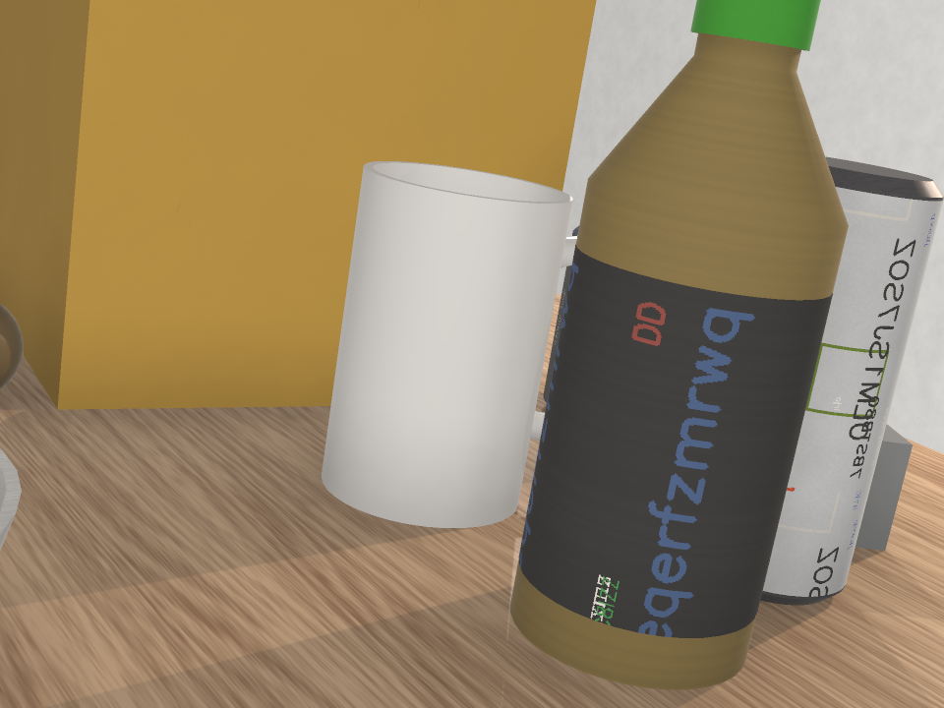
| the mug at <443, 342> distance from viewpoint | 39.3cm. |
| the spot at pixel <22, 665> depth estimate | 29.3cm. |
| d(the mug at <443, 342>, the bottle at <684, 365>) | 10.5cm. |
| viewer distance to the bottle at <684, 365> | 30.8cm. |
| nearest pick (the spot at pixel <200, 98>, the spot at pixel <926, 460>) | The spot at pixel <200, 98>. |
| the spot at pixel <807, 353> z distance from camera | 31.9cm. |
